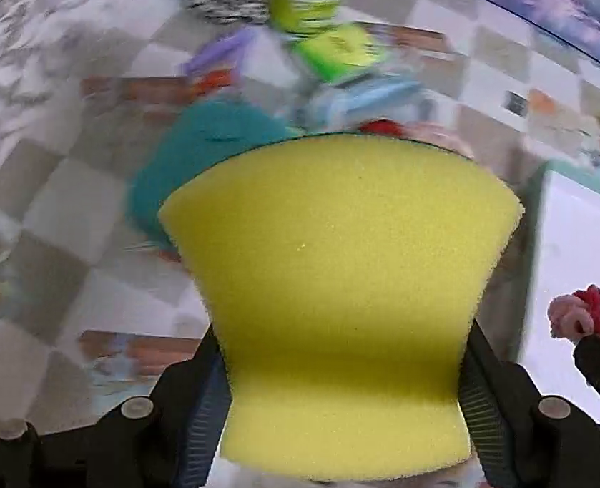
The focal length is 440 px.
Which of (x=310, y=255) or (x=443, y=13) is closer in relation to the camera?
(x=310, y=255)

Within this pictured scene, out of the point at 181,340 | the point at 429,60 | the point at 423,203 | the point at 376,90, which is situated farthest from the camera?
the point at 429,60

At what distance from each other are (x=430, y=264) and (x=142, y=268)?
223 millimetres

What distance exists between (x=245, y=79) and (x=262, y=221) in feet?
0.897

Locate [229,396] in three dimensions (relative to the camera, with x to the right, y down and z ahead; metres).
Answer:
(-0.018, 0.038, 0.103)

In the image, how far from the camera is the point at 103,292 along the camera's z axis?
26.1 cm

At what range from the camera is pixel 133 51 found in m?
0.327

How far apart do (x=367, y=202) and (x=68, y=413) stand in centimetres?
24.4

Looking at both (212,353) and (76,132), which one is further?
(76,132)

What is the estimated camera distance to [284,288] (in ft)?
0.298

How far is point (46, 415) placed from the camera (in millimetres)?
228

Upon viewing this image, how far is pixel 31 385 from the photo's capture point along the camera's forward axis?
0.764 feet

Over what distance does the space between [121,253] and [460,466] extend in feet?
0.849

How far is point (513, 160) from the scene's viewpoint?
332mm

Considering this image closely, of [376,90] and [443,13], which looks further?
[443,13]

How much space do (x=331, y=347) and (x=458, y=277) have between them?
32 mm

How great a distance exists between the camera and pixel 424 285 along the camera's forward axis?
0.089m

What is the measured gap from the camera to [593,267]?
0.991ft

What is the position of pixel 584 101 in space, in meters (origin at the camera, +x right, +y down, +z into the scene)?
(0.296, -0.146, 0.370)

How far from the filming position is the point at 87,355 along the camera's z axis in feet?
0.805

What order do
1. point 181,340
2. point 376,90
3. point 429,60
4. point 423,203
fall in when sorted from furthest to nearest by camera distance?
1. point 429,60
2. point 376,90
3. point 181,340
4. point 423,203

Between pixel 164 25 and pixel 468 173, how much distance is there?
34.6cm

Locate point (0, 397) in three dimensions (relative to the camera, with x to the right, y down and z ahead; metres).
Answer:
(-0.198, 0.103, 0.226)
